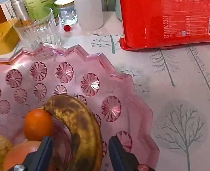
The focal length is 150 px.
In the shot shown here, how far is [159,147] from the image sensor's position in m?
0.177

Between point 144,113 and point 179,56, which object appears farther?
point 179,56

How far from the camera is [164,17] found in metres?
0.231

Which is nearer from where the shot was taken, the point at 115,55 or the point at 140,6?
the point at 140,6

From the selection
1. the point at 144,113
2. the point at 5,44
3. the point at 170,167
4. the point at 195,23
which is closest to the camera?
the point at 144,113

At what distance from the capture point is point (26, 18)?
13.50 inches

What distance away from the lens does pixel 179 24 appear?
0.796 ft

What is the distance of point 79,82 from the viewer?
194mm

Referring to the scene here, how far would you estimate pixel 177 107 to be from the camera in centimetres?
21.3

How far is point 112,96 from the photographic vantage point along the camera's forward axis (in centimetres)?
16.6

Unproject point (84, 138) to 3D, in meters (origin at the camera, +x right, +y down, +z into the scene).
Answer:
(-0.019, 0.052, 0.137)

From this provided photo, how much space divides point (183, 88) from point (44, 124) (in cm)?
22.7

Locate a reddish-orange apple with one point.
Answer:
(22, 156)

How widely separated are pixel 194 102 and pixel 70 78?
0.204 metres

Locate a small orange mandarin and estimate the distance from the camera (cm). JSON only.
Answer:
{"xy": [38, 124], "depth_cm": 15.2}

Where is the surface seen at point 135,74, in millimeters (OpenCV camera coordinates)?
(52, -19, 251)

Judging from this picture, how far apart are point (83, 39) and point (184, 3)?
0.760ft

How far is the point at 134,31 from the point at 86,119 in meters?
0.181

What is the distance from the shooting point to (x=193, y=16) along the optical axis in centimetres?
23.9

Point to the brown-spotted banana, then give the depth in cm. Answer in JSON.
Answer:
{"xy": [82, 140], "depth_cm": 13.6}
